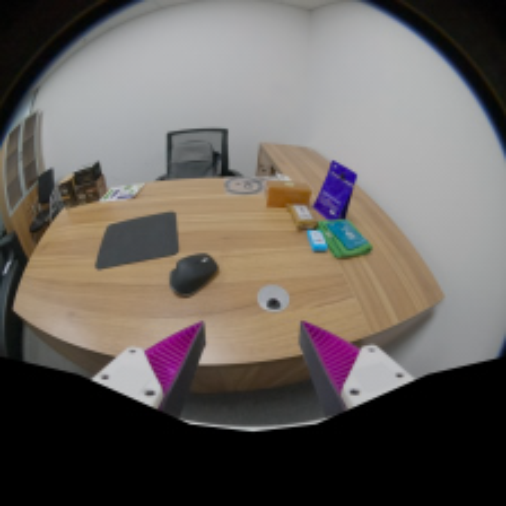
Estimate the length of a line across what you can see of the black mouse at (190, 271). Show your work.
Real size ≈ 6.7 cm
Edges: (179, 260), (201, 283)
Size in pixels = √((201 − 179)² + (283 − 260)²) = 32 px
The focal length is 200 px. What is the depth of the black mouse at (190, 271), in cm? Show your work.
Depth = focal length × real size ÷ size in pixels = 200 × 6.7 ÷ 32 = 41.9 cm
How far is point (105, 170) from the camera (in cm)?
156.9
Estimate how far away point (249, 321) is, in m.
0.370
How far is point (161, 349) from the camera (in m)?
0.108
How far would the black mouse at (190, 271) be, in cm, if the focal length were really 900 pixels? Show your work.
Depth = focal length × real size ÷ size in pixels = 900 × 6.7 ÷ 32 = 188.4 cm
